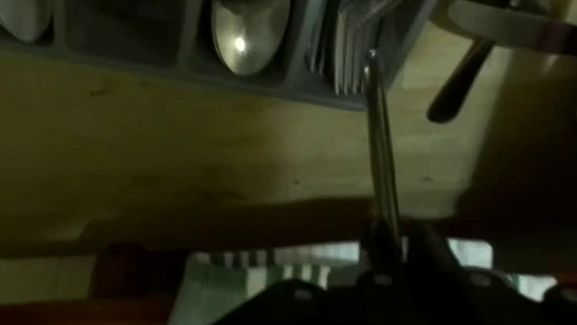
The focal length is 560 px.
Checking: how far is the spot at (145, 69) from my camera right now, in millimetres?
321
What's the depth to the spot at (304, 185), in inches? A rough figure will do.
18
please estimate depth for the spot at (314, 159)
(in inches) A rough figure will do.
18
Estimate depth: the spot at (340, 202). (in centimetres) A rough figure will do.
49
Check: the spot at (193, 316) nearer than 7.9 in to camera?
Nope.
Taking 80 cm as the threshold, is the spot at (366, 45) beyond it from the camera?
Nope.
